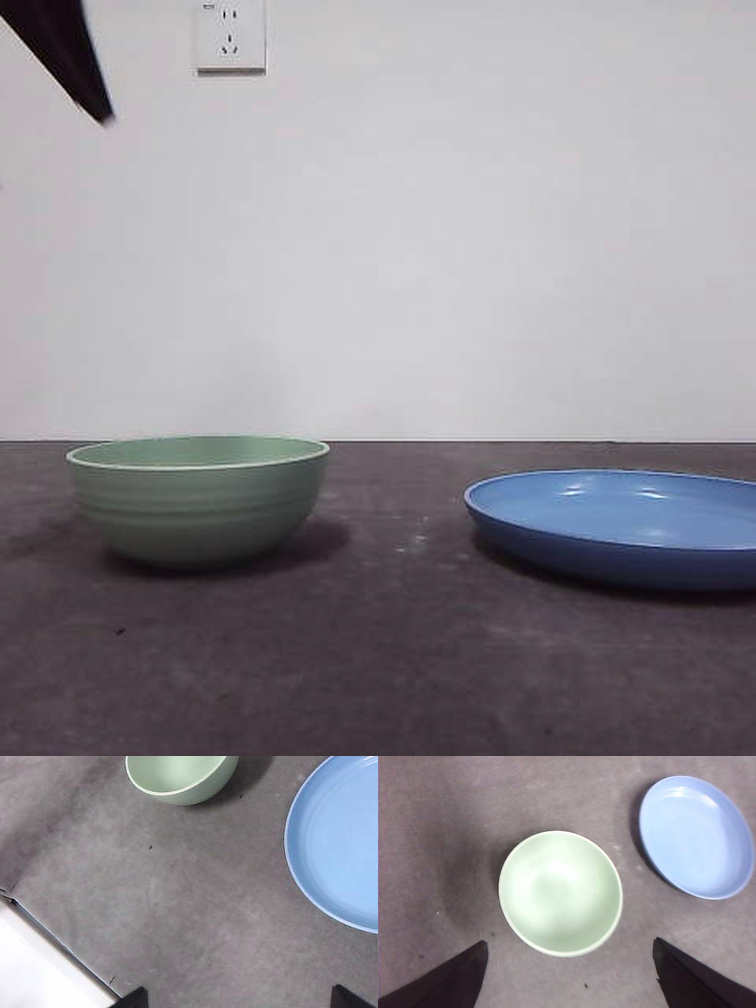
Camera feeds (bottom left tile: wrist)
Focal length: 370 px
1. What is the lateral distance, with direction, from the gripper tips to the white edge strip at (29, 984), in centimeters? Leave out the unit. Positive means right.
-24.4
2. How far does the bowl at (184, 756) sit to either side of the jaws, in centimeters? Leave out the unit. Use signs: + is right.
-6.8
3. What vertical jog, in the gripper's frame, puts the fingertips in line with the bowl at (184, 756), in centimeters? Leave out the unit. Positive means down.
-8.4
4. Tell me the along-axis distance from the gripper's tips to the bowl at (184, 756). I need it in centimeters. Leave out the unit.
39.9
